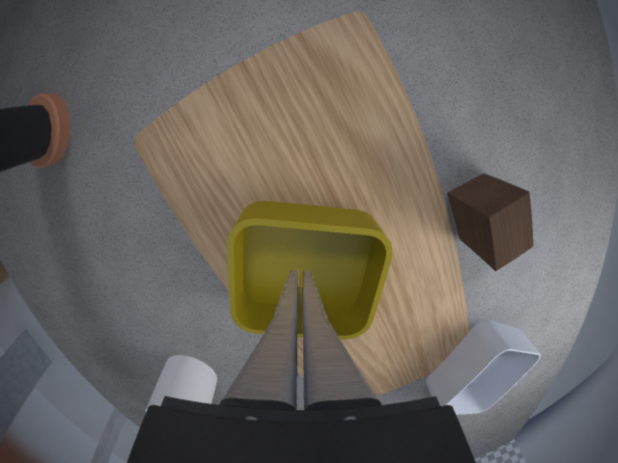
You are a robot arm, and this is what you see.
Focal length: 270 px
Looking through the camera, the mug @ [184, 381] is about 29.5 centimeters away.
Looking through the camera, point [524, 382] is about 44.6 centimeters away.
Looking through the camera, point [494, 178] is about 22.3 centimeters away.
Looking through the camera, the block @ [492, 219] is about 18.5 centimeters away.
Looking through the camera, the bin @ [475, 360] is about 30.2 centimeters away.
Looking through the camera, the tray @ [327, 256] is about 27.2 centimeters away.
